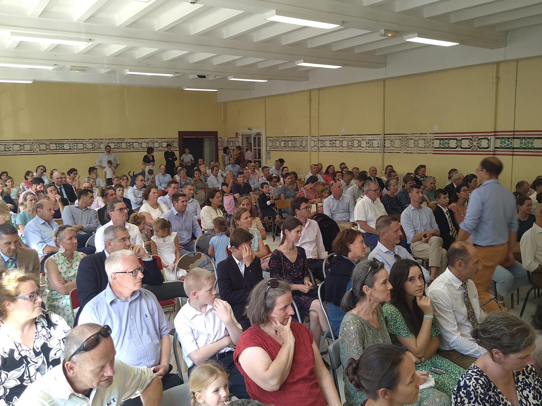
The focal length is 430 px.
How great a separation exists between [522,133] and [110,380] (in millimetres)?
8367

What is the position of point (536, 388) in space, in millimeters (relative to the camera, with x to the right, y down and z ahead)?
(1293, 906, 2076)

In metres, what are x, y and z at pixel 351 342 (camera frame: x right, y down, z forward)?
(0.43, 0.75, 2.27)

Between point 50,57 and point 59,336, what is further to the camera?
point 50,57

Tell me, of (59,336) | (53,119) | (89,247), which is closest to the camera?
(59,336)

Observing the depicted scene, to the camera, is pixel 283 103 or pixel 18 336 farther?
pixel 283 103

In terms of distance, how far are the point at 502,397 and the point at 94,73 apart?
1314 centimetres

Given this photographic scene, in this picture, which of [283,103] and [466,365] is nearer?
[466,365]

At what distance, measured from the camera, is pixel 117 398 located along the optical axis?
1883 mm

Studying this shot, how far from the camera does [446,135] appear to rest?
9.12 m

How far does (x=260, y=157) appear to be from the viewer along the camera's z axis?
49.5 ft

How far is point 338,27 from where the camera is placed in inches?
252

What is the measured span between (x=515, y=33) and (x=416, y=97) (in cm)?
248

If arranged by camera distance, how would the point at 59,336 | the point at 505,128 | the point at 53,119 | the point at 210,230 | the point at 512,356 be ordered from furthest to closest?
the point at 53,119 > the point at 505,128 > the point at 210,230 > the point at 59,336 > the point at 512,356

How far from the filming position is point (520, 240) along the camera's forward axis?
4.57m

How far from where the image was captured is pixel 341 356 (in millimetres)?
2334

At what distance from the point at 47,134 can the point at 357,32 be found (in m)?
10.4

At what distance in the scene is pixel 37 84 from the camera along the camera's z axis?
12.8 metres

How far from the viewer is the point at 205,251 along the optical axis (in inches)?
202

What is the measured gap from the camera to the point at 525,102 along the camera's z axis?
25.5 feet

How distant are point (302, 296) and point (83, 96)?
12546 mm

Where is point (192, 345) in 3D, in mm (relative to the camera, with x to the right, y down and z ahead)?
(-461, 836, 2504)

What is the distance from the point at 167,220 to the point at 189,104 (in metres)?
11.8
